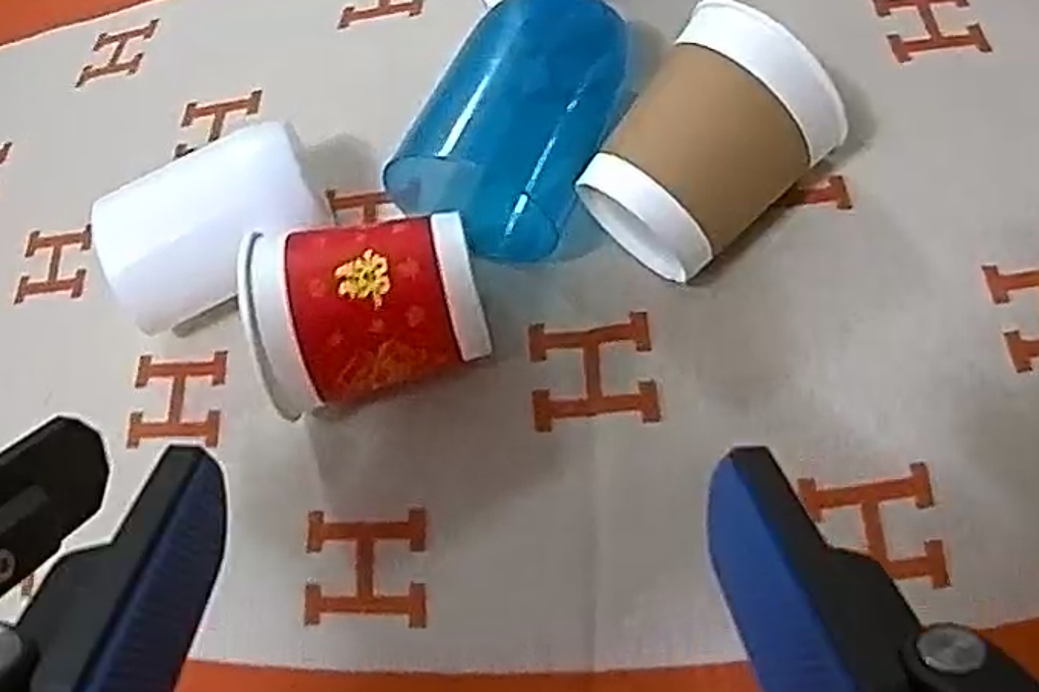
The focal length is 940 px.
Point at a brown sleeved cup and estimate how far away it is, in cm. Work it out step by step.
Position in the image: (739, 112)
Edges: (646, 85), (773, 202)
Apparent size = √((773 − 646)² + (202 − 85)²) = 173 px
True size ≈ 6.1 cm
Depth = focal length × true size / apparent size = 940 × 6.1 / 173 = 33.1 cm
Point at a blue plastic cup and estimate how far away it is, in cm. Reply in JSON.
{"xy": [518, 112], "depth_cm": 34.0}
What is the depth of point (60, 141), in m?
0.504
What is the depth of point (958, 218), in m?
0.324
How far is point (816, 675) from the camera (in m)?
0.080
